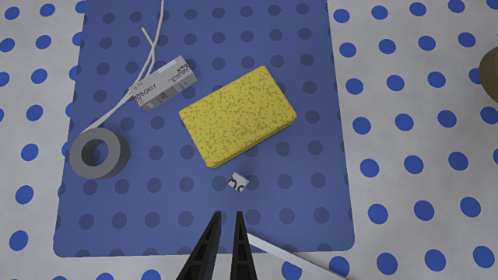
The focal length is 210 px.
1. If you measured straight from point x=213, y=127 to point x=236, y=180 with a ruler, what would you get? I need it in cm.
7
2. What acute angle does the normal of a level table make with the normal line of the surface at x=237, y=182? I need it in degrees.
0
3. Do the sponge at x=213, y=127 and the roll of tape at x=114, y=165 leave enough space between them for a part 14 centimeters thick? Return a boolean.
false
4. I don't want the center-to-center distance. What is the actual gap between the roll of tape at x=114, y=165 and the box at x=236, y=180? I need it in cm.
13
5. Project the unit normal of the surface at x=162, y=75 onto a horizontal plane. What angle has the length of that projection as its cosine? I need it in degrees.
90
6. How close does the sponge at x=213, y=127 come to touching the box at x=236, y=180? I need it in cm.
2
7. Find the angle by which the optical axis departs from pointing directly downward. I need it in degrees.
11
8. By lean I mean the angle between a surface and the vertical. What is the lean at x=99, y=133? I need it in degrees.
90
